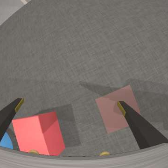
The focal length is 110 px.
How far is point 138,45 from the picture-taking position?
182mm

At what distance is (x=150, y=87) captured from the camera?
6.76 inches

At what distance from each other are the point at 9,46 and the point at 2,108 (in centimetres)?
16.4

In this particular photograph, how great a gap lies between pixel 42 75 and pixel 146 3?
0.284 meters

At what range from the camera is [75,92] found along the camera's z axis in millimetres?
196

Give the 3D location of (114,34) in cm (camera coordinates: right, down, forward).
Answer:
(5.9, -9.2, 19.3)

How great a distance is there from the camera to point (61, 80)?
0.203 meters

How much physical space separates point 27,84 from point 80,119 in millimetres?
133

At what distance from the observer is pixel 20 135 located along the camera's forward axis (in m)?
0.145

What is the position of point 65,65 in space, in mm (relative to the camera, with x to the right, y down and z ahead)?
(-35, -35, 205)

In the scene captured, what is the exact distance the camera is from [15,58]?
0.234 meters

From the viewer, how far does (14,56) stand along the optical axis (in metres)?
0.236

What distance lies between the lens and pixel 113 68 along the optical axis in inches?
7.39

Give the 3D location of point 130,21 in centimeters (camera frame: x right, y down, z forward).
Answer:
(9.4, -12.2, 19.0)

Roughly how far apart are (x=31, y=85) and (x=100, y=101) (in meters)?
0.141

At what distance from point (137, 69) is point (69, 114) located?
14.2cm

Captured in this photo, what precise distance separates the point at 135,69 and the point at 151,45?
0.196ft

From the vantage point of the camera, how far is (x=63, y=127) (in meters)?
0.193
